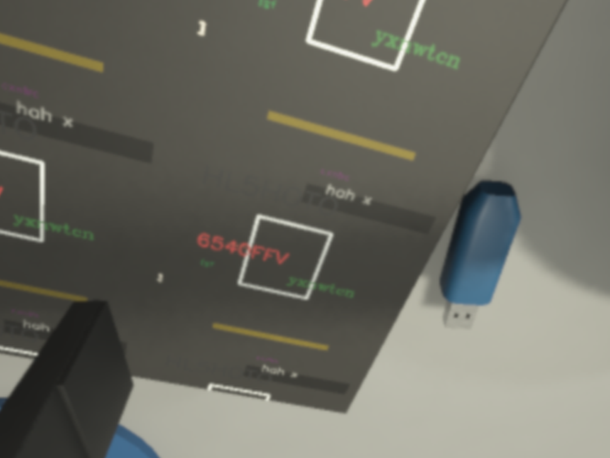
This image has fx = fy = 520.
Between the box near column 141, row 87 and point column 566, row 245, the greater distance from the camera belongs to point column 566, row 245.
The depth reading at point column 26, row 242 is 11.4 cm.
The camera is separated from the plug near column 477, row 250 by 13.1 cm.
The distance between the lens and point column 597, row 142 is 12.4 cm.
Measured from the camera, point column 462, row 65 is 8.5 cm away.
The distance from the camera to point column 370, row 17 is 8.2 cm.
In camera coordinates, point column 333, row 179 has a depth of 10.1 cm.
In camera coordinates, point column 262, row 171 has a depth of 10.0 cm.
